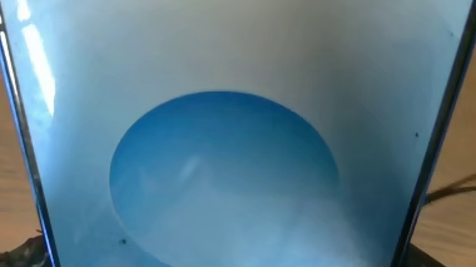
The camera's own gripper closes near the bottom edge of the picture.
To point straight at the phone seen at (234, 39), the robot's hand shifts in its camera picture up.
